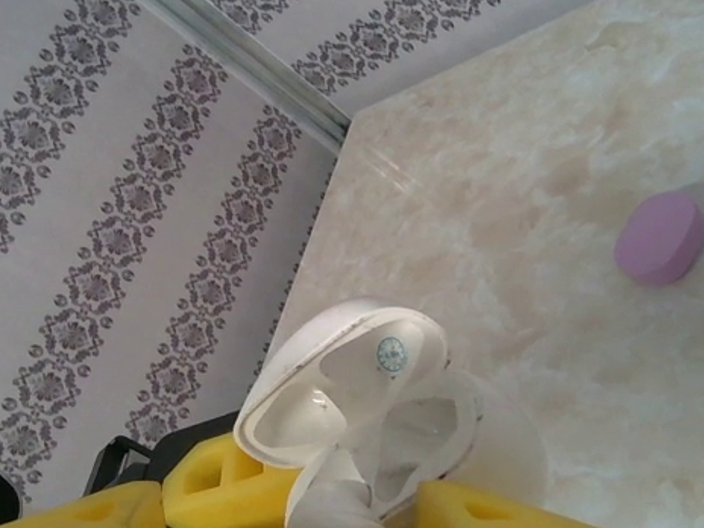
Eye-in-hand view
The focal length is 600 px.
How should the gripper move laterally to line up with the open case at 386,401: to the right or to the left?
Right.

Is the open case at 386,401 at a smaller or larger distance from the camera than the small lilac oval pebble? Say closer or farther.
Closer.

Horizontally speaking, would a leftward step take the gripper toward the small lilac oval pebble?
No.

Would a robot that picked up the earbud and carried it to the small lilac oval pebble need to move it farther from the camera or closer to the camera?
Farther.

For the earbud to end up at the small lilac oval pebble, does it shift right or left?
Right.

Vertically in the frame, which direction is the small lilac oval pebble from the earbud: down or up?
Up.

From the earbud, which vertical direction in the image leads to the open case at 386,401? Say up or down.
Up.

